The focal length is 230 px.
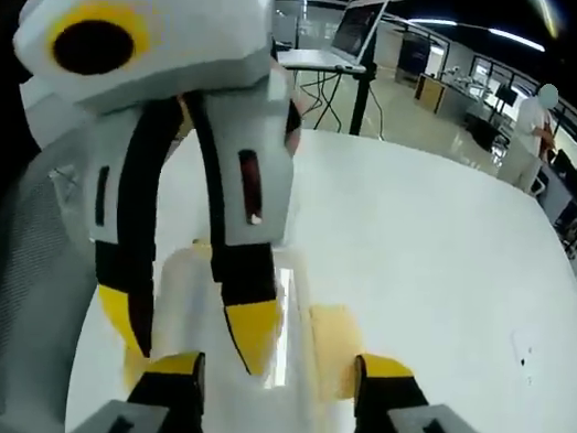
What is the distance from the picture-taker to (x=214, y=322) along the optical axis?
7.77 inches

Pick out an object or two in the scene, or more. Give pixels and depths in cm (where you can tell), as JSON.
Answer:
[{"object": "chair", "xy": [0, 292]}, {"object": "stand", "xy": [361, 103], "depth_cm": 68.2}, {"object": "container", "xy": [287, 424], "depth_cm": 13.5}, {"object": "yellow latch", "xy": [333, 336]}]

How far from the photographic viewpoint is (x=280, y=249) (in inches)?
10.35

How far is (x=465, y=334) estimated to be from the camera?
19.4 cm

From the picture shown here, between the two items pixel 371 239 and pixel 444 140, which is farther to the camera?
pixel 444 140

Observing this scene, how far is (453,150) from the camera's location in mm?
2559

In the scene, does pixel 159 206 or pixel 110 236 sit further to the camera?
pixel 159 206

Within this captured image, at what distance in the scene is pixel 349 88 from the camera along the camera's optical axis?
11.707 feet

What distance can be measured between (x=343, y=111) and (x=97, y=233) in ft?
9.986

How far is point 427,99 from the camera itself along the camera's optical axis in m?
3.760

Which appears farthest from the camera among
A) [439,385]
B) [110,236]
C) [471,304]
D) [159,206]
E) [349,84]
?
[349,84]

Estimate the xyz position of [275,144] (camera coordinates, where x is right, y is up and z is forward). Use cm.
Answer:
(-0.4, 2.5, 7.8)

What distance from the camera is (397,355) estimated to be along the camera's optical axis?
18.2cm

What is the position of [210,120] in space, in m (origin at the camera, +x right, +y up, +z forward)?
(-0.027, 0.035, 0.076)

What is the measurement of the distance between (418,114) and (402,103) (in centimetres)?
51.4

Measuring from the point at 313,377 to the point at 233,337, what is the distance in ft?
0.422

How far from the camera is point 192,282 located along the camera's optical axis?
225 mm

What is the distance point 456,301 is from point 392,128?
291.5 centimetres
